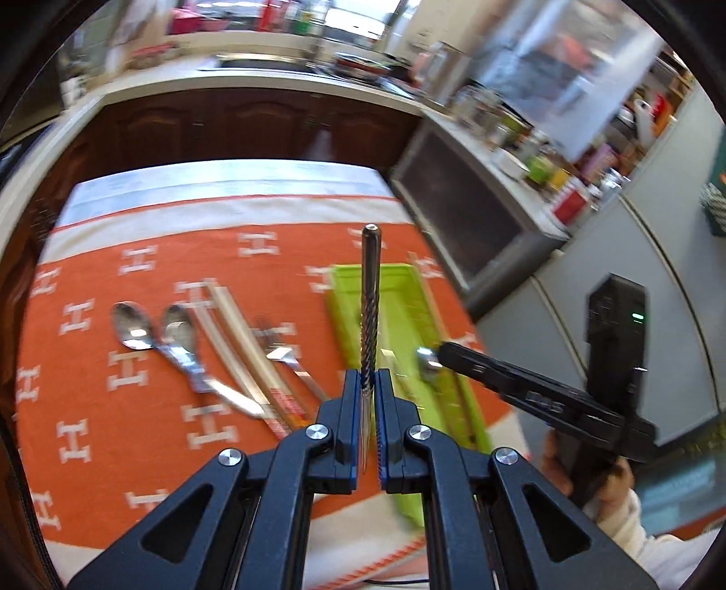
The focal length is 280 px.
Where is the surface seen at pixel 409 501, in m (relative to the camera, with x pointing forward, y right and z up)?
(0.240, 0.050, -0.203)

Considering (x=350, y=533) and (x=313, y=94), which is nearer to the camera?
(x=350, y=533)

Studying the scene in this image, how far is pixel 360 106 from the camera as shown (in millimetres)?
751

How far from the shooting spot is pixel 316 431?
77 millimetres

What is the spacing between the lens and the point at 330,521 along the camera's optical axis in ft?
0.687

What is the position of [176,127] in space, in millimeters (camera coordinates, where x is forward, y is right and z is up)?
(552, -540, 527)

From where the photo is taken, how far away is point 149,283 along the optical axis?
0.267 metres

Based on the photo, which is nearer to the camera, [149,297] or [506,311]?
[149,297]

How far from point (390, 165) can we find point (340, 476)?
1158 millimetres

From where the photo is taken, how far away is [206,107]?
55.2cm

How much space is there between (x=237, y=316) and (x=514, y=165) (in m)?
0.809

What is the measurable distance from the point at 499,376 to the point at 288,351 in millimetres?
218

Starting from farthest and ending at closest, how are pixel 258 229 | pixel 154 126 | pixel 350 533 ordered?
pixel 154 126 > pixel 258 229 > pixel 350 533

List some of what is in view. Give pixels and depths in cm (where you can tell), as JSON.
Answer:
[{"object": "green tray", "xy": [345, 327], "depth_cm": 30.8}, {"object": "fork", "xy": [284, 352], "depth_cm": 29.0}, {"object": "twisted metal chopstick", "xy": [370, 295]}]

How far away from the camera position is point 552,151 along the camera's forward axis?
2.127 feet

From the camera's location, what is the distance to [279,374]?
27.5 cm

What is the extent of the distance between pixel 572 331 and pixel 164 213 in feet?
2.833

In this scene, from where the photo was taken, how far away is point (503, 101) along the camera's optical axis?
79.0 cm
